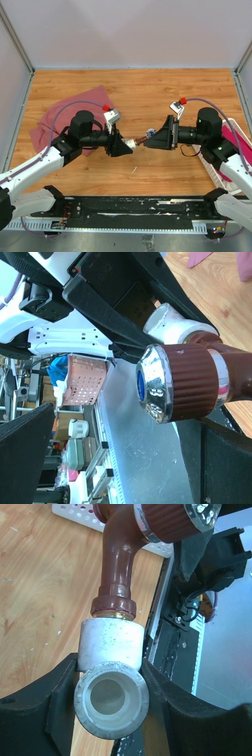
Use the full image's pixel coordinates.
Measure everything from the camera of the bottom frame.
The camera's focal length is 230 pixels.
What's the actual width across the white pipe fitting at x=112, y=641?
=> about 2.8 centimetres
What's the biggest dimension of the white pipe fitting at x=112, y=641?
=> about 5.7 centimetres
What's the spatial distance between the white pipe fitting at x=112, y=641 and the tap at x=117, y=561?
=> about 5.1 centimetres
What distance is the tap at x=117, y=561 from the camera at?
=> about 13.5 centimetres
